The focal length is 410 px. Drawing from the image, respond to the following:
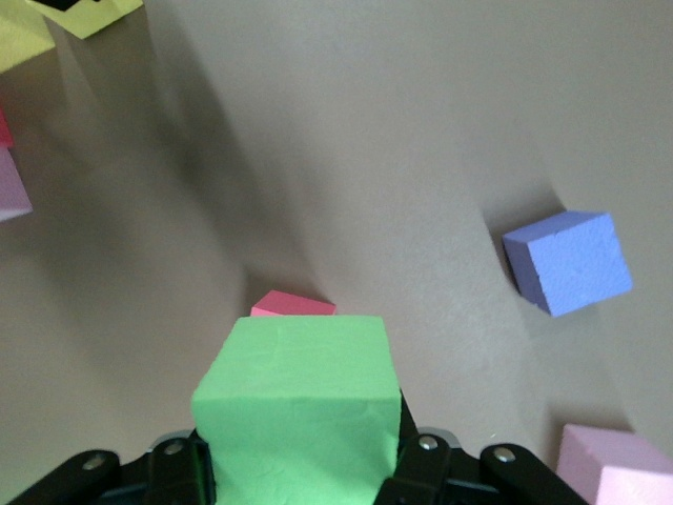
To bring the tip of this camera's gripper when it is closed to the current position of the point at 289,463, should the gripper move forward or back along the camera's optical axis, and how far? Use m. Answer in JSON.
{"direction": "back", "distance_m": 0.049}

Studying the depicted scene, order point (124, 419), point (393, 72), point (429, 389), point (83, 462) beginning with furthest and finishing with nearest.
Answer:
point (124, 419), point (429, 389), point (393, 72), point (83, 462)

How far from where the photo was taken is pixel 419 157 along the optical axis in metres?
0.34

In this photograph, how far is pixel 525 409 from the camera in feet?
1.18

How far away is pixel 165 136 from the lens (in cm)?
35.3

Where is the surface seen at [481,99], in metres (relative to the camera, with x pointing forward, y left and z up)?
(0.332, -0.117, 0.127)

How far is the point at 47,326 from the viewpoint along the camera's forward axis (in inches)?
15.05

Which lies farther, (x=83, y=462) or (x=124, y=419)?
(x=124, y=419)

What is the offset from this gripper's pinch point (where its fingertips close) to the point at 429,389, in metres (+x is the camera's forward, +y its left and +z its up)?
(0.200, -0.092, -0.062)

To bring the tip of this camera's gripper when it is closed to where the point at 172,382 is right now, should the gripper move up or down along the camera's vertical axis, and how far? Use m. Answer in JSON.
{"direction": "down", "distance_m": 0.061}

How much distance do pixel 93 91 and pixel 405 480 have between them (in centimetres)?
39.9

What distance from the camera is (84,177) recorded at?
1.190ft

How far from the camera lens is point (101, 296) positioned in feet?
1.23

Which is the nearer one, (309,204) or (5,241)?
(309,204)

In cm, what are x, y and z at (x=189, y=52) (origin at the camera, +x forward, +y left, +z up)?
(34.3, 12.7, 17.2)

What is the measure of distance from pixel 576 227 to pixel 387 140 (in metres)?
0.16

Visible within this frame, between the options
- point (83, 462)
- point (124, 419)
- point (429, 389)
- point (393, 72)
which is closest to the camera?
point (83, 462)

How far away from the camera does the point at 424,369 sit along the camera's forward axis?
361mm

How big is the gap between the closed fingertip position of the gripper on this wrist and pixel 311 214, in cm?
21.1

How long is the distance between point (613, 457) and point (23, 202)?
0.54 meters

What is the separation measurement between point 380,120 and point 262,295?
182 mm

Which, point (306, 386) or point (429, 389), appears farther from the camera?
point (429, 389)

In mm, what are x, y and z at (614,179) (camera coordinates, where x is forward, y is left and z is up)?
(332, -227, 62)

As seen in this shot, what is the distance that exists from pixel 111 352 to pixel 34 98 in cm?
23.9

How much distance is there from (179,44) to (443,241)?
0.28 metres

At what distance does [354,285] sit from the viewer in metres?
0.36

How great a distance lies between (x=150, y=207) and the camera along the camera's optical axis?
36.1cm
